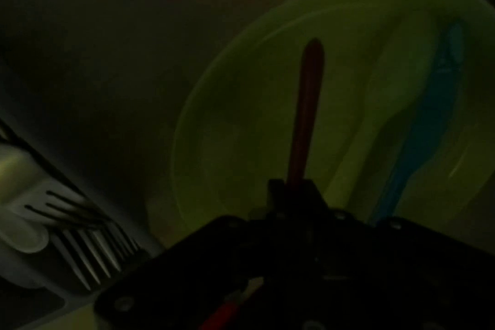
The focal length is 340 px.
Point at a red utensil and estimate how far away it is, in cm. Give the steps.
Position in the image: (305, 105)
Edge pixels: (297, 187), (315, 38)
Span in pixels = sqrt((315 - 297)^2 + (187 - 38)^2) = 150 px
Actual span: about 6.6 cm
Distance = focal length * actual span / span in pixels = 340 * 6.6 / 150 = 15.0 cm
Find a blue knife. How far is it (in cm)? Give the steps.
Position in the image: (431, 116)
Edge pixels: (398, 203), (462, 31)
Span in pixels = sqrt((462 - 398)^2 + (203 - 31)^2) = 184 px
Actual span: about 9.6 cm
Distance = focal length * actual span / span in pixels = 340 * 9.6 / 184 = 17.7 cm
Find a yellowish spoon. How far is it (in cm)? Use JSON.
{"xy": [399, 78], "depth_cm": 16.4}
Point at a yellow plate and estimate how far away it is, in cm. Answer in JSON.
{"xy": [216, 151], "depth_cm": 18.5}
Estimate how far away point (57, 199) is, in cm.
14.1
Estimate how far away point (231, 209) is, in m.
0.205
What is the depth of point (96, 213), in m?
0.156
